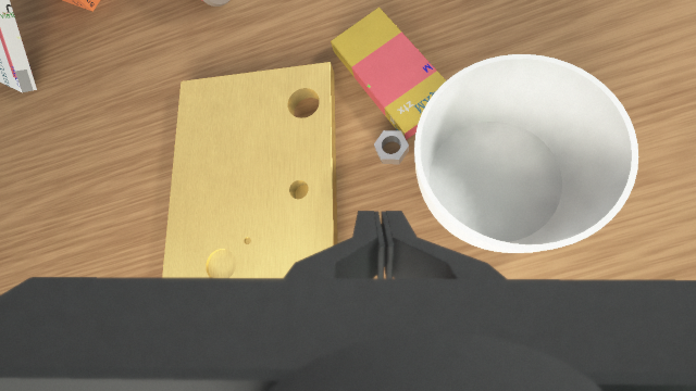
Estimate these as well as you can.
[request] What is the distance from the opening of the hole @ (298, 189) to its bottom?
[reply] 1.6 centimeters
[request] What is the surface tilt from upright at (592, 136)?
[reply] 5 deg
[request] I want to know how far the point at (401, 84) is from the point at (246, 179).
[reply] 15.9 centimeters
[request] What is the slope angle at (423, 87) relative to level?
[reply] 0 deg
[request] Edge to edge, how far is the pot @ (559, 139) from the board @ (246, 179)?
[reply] 7.2 centimeters
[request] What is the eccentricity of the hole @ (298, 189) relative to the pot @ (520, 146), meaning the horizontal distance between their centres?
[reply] 16.0 centimeters
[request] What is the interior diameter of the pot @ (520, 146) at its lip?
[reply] 12.1 centimeters
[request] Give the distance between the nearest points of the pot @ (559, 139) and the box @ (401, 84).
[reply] 1.3 centimeters
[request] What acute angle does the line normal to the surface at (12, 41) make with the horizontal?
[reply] 0 deg
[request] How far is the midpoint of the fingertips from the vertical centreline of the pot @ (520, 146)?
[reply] 10.0 centimeters
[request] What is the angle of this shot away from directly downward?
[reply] 17 deg
